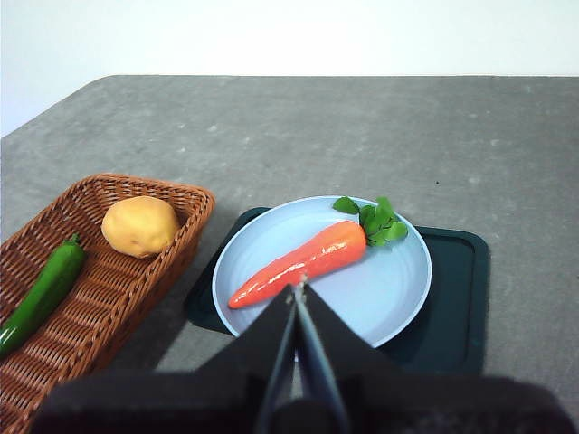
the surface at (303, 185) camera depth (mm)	512
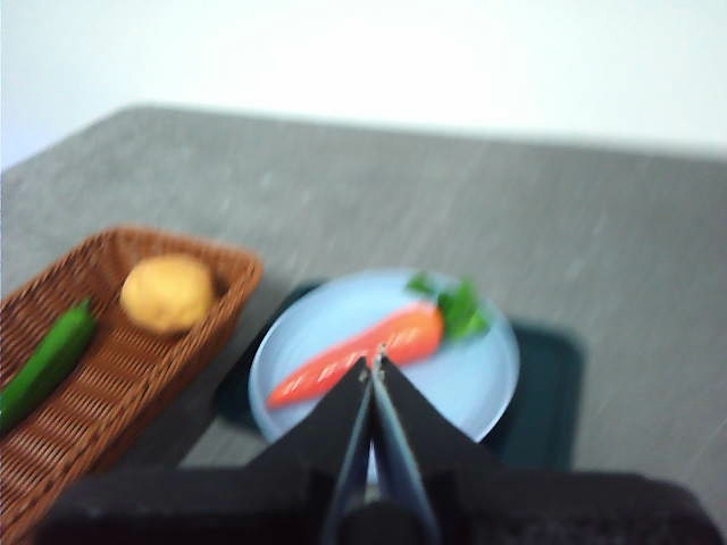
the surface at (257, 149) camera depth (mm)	763
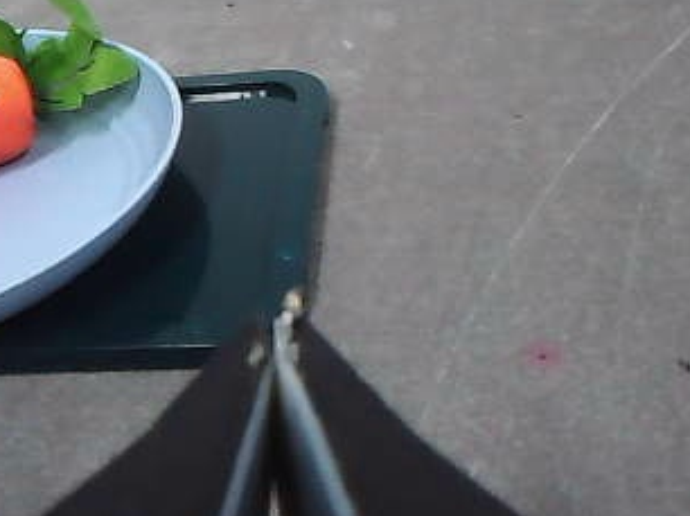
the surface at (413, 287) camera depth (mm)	321
